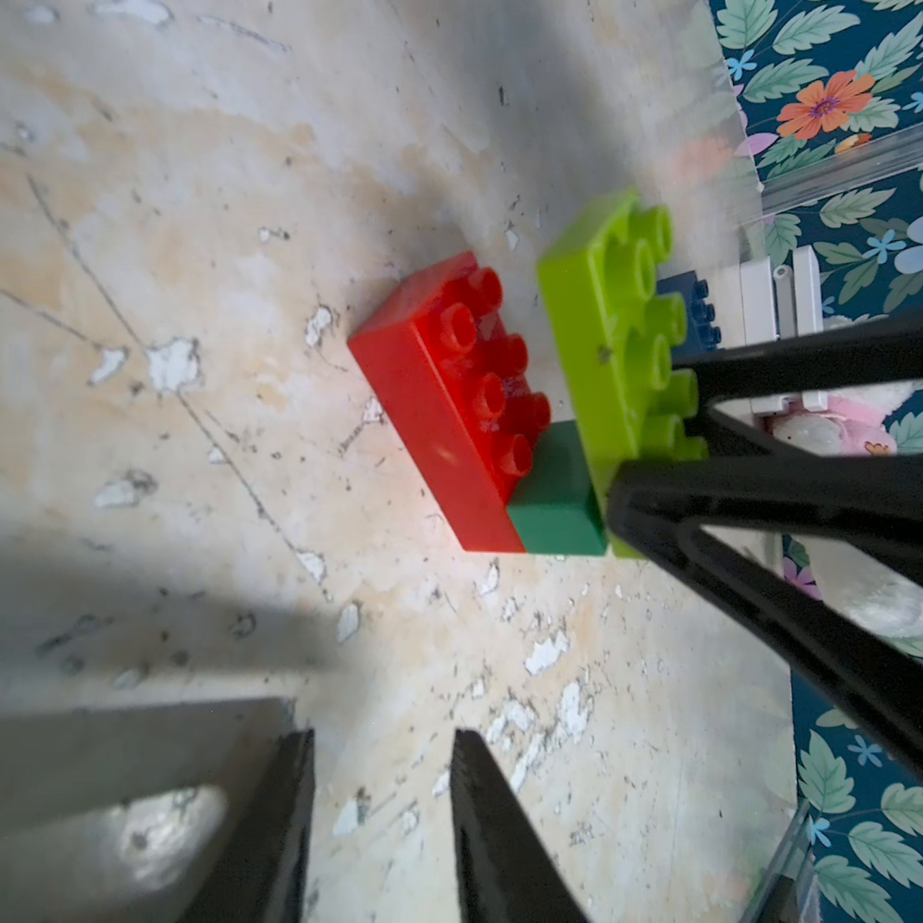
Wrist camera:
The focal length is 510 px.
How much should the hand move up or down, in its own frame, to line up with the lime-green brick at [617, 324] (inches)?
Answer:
up by 2.6in
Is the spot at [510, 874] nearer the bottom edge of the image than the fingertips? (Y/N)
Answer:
Y
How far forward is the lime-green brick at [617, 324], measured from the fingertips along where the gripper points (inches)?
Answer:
approx. 1.2in
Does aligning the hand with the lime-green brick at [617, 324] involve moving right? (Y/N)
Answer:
Y
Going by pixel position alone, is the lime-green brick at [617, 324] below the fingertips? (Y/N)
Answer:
N
